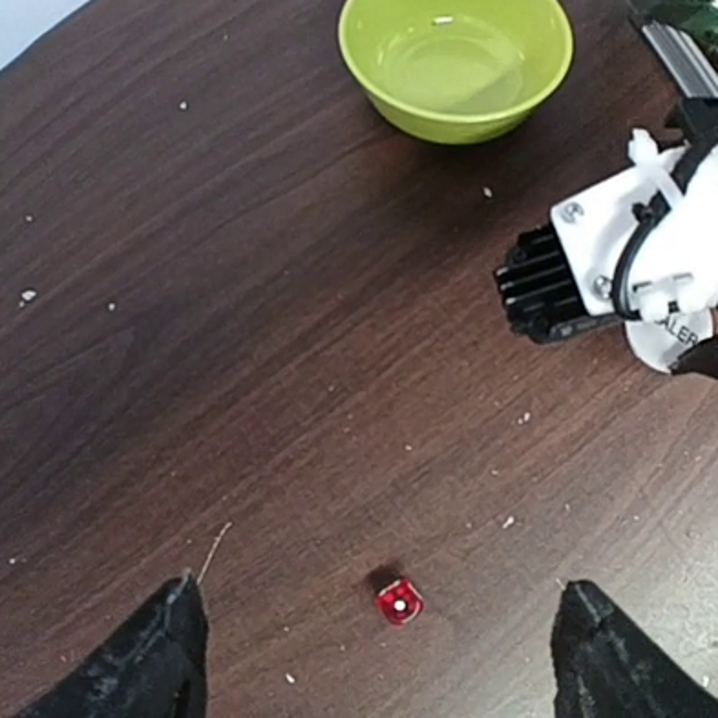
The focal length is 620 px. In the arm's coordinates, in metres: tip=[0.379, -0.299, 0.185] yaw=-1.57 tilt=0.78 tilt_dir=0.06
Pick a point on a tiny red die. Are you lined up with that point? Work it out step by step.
Tiny red die: at (399, 600)
Spot straight below the gripper: (400, 554)
Offset right in the picture ≈ 0.000 m
Offset up in the picture ≈ -0.020 m
Picture right, in the arm's axes = (cos(yaw), sin(yaw)) = (cos(-1.57), sin(-1.57)) = (0.001, -1.000)
Picture up, in the arm's axes = (-sin(yaw), cos(yaw)) = (1.000, 0.001)
Move = offset right × picture right + offset up × picture up = 0.000 × (0.001, -1.000) + (-0.020) × (1.000, 0.001) = (-0.020, 0.000) m
Target = tip + move = (0.379, -0.299) + (-0.020, 0.000) = (0.359, -0.299) m
Length of the move = √((-0.020)² + 0.000²) = 0.02000 m
Lined up (within 0.02 m)? 0.02000 ≥ 0.02, so no
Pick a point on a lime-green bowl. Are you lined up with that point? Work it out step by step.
Lime-green bowl: at (455, 42)
Spot straight below the gripper: (400, 554)
Offset right in the picture ≈ 0.034 m
Offset up in the picture ≈ 0.261 m
Picture right, in the arm's axes = (cos(yaw), sin(yaw)) = (cos(-1.57), sin(-1.57)) = (0.001, -1.000)
Picture up, in the arm's axes = (-sin(yaw), cos(yaw)) = (1.000, 0.001)
Move = offset right × picture right + offset up × picture up = 0.034 × (0.001, -1.000) + 0.261 × (1.000, 0.001) = (0.261, -0.034) m
Target = tip + move = (0.379, -0.299) + (0.261, -0.034) = (0.640, -0.333) m
Length of the move = √(0.261² + (-0.034)²) = 0.263 m
Lined up (within 0.02 m)? 0.263 ≥ 0.02, so no
